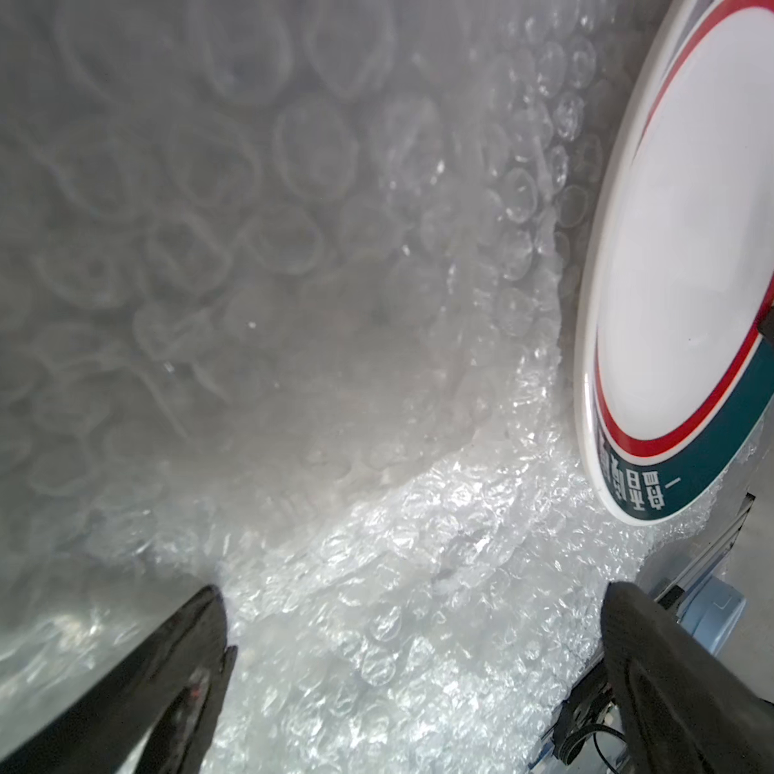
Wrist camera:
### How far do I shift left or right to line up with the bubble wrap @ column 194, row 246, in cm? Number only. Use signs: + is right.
-3.5

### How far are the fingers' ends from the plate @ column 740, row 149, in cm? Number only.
18.4

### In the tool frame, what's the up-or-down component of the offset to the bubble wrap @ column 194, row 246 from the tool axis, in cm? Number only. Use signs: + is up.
7.5

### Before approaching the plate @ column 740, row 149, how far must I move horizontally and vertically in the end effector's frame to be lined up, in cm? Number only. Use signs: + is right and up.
[11.8, 8.6]

